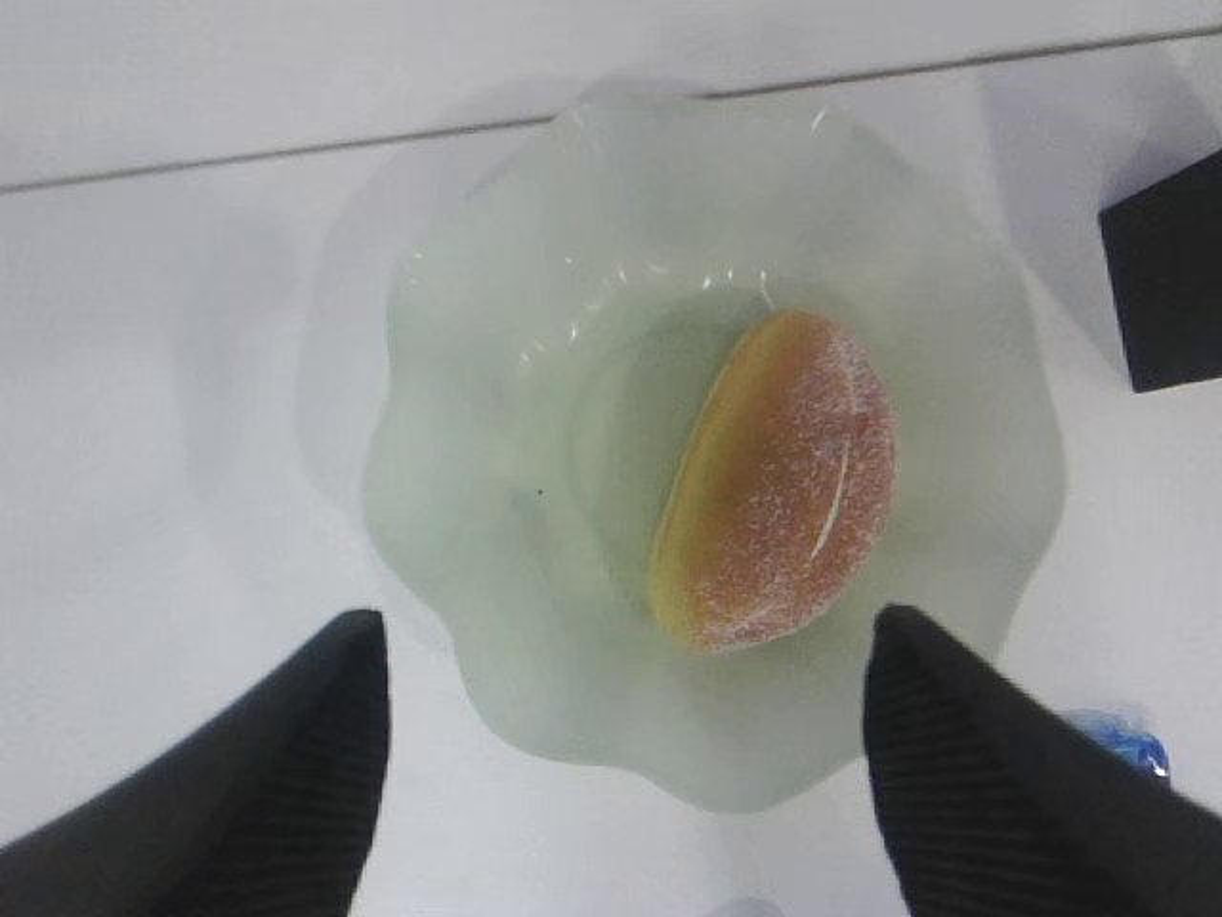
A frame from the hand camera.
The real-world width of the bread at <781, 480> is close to 2.6 inches.
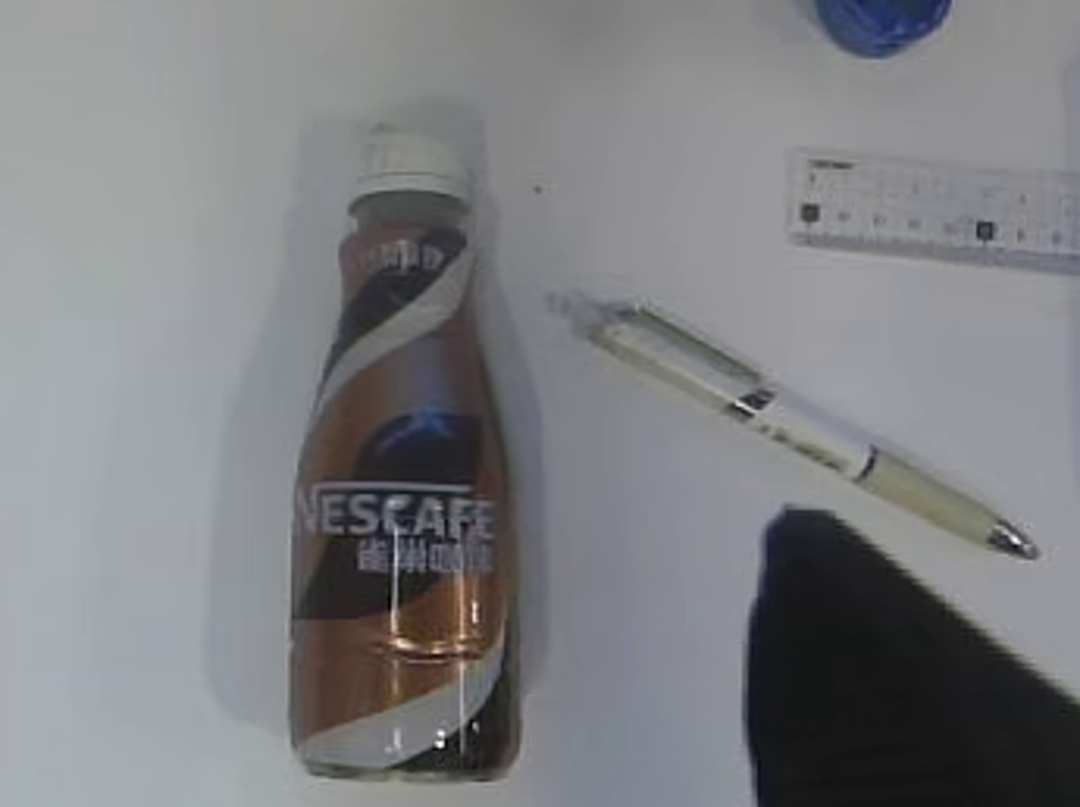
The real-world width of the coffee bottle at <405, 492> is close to 2.1 inches.
